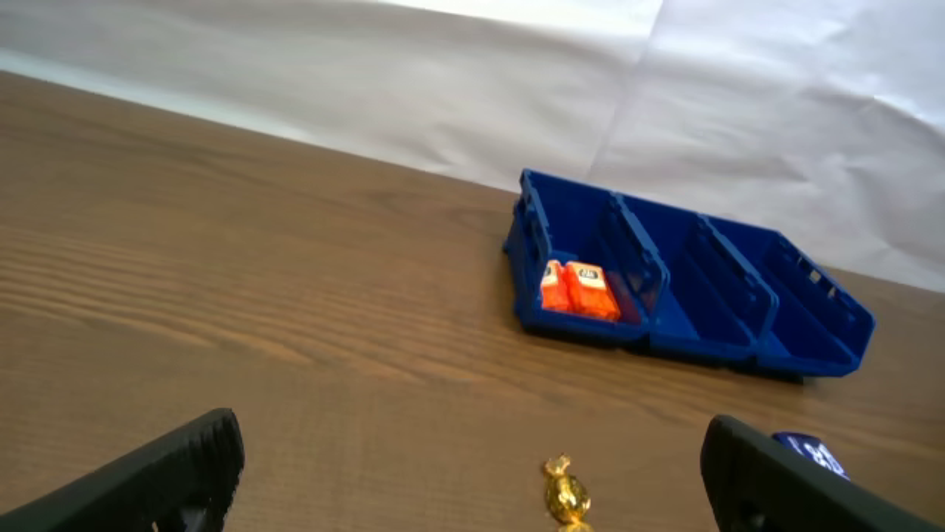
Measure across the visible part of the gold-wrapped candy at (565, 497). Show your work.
True size ≈ 2.2 cm
Endpoints: (549, 506), (583, 489)
Size in pixels = √((583 − 549)² + (506 − 489)²) = 38 px
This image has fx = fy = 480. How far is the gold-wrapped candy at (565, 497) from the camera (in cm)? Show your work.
Distance from the camera = focal length × true size / size in pixels = 480 × 2.2 / 38 = 27.8 cm
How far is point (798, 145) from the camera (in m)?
0.593
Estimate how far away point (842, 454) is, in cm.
37.0
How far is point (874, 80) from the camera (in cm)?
55.2
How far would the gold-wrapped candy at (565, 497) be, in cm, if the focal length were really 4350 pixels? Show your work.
Distance from the camera = focal length × true size / size in pixels = 4350 × 2.2 / 38 = 251.8 cm
